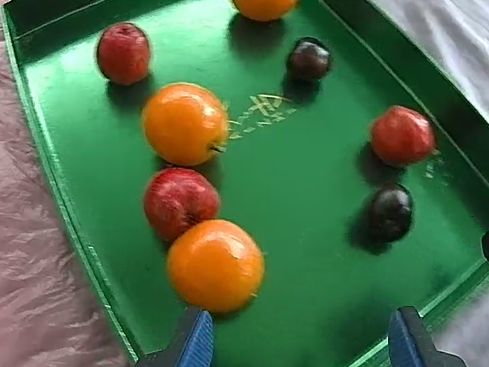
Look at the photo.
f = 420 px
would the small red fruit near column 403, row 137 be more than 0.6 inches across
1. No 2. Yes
2
